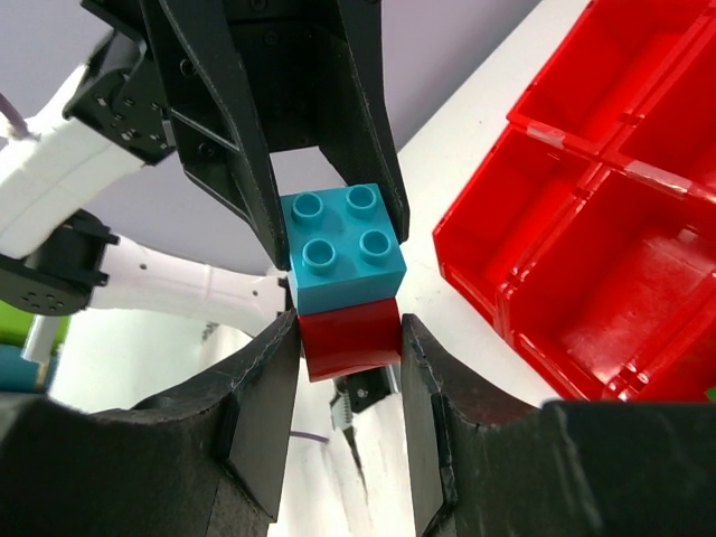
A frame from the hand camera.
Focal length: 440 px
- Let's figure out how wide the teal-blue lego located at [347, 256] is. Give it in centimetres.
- 3.1 centimetres.
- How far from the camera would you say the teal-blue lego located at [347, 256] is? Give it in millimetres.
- 129 millimetres.
